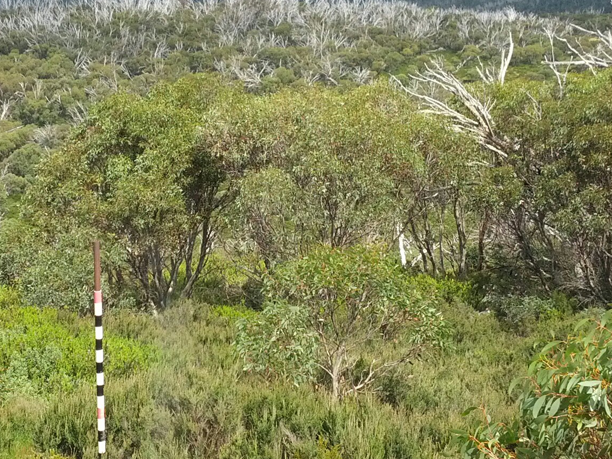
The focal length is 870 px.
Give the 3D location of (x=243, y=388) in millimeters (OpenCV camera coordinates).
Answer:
(-736, 1835, 10239)

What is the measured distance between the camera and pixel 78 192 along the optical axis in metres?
18.2

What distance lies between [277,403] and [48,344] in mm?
4916

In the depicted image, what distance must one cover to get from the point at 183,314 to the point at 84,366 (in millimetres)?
4779

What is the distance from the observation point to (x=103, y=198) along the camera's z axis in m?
18.3

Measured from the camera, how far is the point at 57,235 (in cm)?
1835

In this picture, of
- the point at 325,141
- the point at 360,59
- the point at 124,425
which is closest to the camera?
the point at 124,425

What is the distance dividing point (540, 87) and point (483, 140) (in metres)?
1.65

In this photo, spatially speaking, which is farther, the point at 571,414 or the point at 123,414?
the point at 123,414

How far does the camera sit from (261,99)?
1849 centimetres

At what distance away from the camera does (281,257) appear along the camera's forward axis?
1721 centimetres

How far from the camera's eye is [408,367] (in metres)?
13.4

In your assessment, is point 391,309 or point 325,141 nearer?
point 391,309

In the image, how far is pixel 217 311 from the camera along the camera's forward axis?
18.6 metres

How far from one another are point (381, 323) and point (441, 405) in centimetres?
135

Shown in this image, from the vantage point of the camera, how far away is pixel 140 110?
18.0 metres

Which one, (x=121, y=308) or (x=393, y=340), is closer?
(x=393, y=340)

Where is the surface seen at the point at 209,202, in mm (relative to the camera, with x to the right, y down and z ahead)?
(-2104, -589, 19041)

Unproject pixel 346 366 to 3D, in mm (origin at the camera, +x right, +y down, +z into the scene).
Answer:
(529, 1842, 12080)

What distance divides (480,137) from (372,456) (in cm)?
1202

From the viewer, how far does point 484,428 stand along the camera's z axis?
164 inches

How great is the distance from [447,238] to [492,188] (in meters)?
8.04

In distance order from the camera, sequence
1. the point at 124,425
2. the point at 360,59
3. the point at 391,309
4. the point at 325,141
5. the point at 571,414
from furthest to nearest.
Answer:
1. the point at 360,59
2. the point at 325,141
3. the point at 391,309
4. the point at 124,425
5. the point at 571,414
